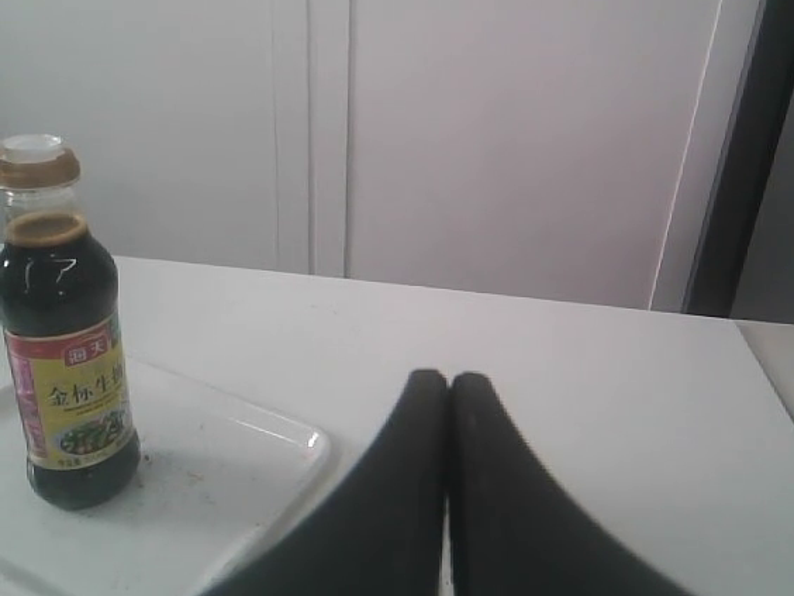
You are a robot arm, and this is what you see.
**Please estimate how far the tray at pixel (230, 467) lies ahead of the gripper tips along its pointing axis.
[A] 59.7 cm [B] 30.4 cm**
B

**How far is the bottle from the end effector fingertips?
[A] 76.3 cm [B] 34.7 cm [C] 51.5 cm [D] 113.1 cm**
B

**How should I move, left or right, to get my gripper in line with the tray?
[A] left [B] right**
A

